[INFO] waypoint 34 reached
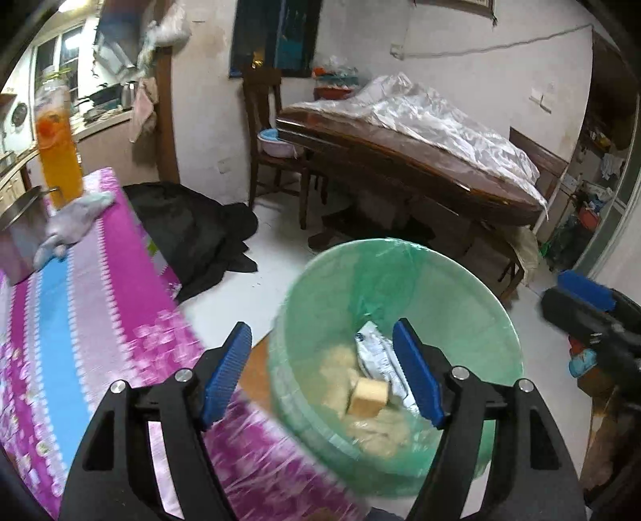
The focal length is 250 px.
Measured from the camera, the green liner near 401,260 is 28.5 centimeters away.
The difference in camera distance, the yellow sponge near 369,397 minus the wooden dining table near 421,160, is -25.2 centimeters.
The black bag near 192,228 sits 107.6 centimeters from the camera.
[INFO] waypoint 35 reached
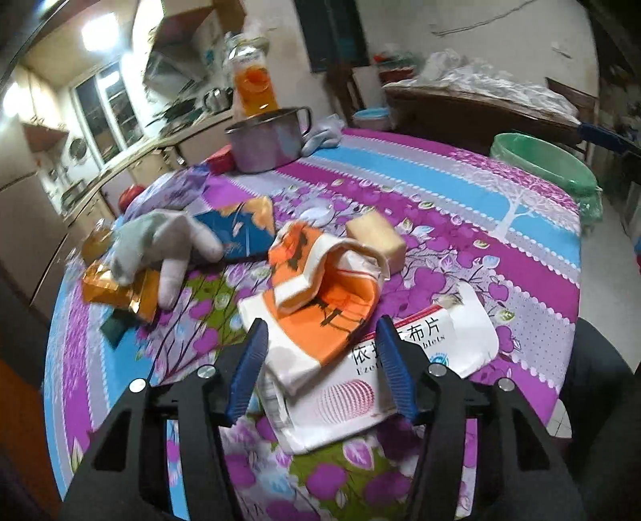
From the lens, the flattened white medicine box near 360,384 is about 10.9 centimeters away.
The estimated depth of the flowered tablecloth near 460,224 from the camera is 20.9 centimeters.
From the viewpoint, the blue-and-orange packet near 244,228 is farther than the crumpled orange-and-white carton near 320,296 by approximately 8.2 centimeters.
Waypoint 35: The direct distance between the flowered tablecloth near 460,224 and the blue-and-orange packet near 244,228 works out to 20.7 centimeters.
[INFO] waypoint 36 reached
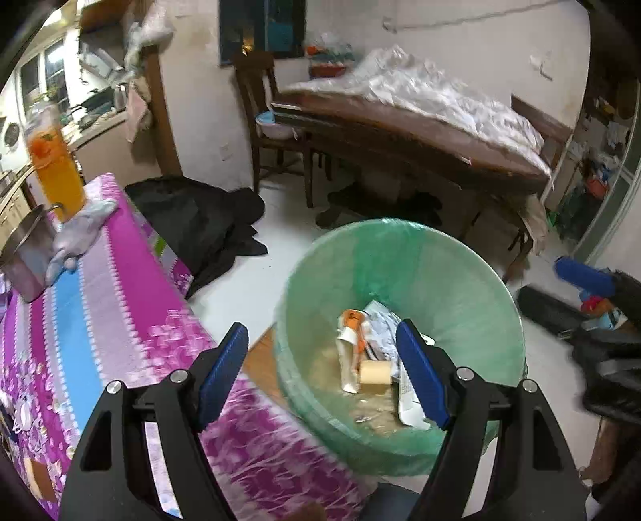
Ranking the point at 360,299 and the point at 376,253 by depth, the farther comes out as the point at 360,299.
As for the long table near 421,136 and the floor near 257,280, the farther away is the floor.
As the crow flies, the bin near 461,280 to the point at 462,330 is 6.7 centimeters.
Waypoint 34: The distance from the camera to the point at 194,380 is 6.5 centimeters.
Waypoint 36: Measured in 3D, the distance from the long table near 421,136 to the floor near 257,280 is 92.9 centimeters.
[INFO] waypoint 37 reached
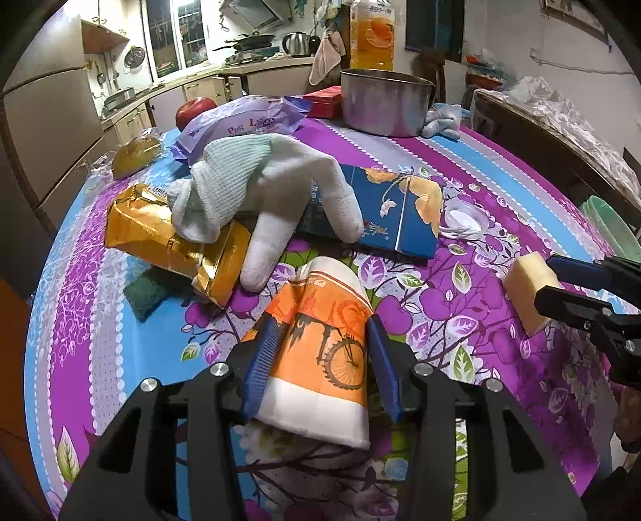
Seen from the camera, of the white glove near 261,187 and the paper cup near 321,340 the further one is the white glove.
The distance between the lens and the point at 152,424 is 4.6 centimeters.
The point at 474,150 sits 29.9 centimeters from the camera.
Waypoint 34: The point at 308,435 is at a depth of 12.9 centimeters.
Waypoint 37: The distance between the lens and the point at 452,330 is 13.0 centimeters.
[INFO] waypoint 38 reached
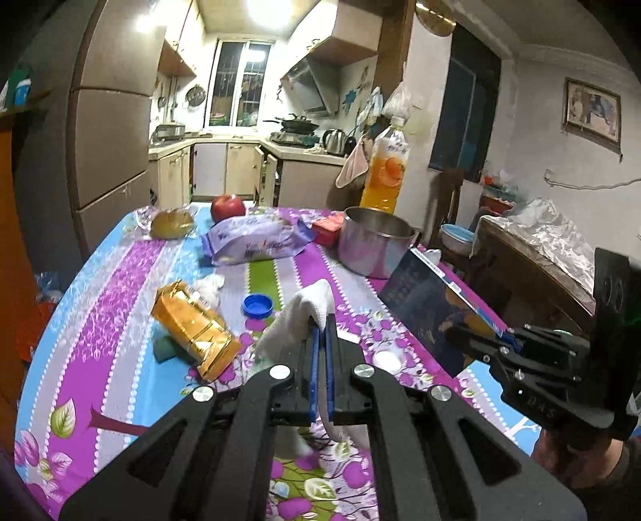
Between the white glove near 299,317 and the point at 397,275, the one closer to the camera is the white glove near 299,317.
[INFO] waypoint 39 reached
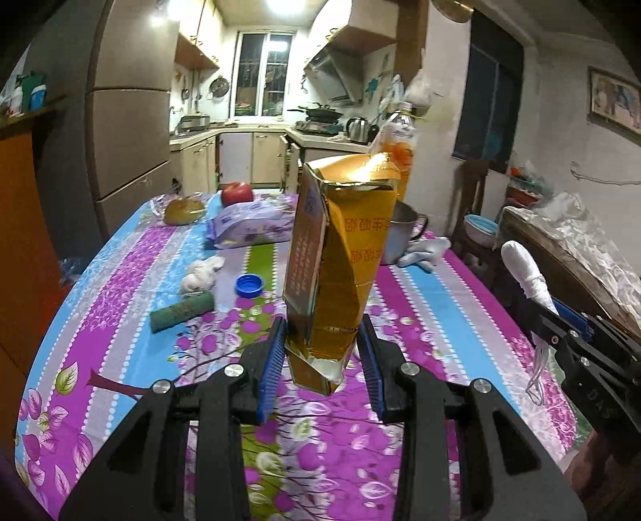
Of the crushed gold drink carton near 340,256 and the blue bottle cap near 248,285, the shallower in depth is the crushed gold drink carton.
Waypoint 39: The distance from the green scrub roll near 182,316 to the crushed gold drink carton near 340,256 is 26.4 centimeters.
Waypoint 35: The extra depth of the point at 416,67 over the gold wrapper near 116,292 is 121.1 centimeters.
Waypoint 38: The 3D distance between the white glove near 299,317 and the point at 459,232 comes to 167.2 centimeters.
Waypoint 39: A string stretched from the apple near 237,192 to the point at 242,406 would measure 50.6 centimeters.
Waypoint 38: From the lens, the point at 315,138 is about 190.6 centimeters away.
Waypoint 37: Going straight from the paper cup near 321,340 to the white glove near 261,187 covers 9.1 centimeters.
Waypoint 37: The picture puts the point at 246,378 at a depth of 7.4 centimeters.
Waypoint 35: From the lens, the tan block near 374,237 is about 17.5 centimeters away.
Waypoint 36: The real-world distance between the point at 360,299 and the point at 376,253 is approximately 8.0 centimeters.
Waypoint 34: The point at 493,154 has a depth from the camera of 69.6 centimeters.
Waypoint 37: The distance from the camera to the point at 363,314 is 11.9 centimeters.
